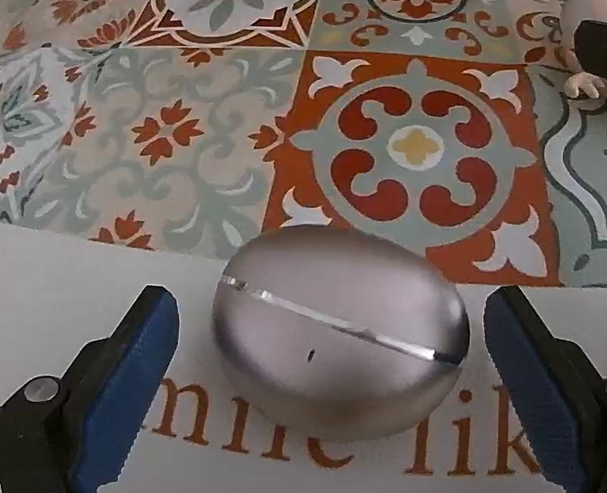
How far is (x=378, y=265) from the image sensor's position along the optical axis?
4.46 inches

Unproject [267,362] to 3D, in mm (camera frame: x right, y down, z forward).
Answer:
(-8, 26, 106)

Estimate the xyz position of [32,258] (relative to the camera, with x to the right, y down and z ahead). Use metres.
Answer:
(-0.096, 0.008, 0.154)

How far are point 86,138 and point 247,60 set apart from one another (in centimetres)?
7.5

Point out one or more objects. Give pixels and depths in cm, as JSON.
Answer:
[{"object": "silver egg-shaped case", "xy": [341, 332], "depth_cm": 10.4}]

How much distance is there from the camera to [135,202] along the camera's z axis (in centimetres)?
16.1

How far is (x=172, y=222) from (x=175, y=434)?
6.8cm

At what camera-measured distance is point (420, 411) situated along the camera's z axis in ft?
0.337

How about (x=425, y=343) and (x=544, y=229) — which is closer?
(x=425, y=343)

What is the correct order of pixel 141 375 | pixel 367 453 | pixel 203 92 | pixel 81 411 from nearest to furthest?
1. pixel 81 411
2. pixel 141 375
3. pixel 367 453
4. pixel 203 92

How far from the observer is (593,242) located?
0.138m

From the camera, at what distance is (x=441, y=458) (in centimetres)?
11.5

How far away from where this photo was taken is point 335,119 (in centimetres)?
17.2

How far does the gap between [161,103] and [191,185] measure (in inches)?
1.80

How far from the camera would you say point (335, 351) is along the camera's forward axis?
0.103m

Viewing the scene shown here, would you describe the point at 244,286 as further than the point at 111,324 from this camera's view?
No

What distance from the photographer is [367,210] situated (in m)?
0.152

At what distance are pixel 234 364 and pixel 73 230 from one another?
86mm
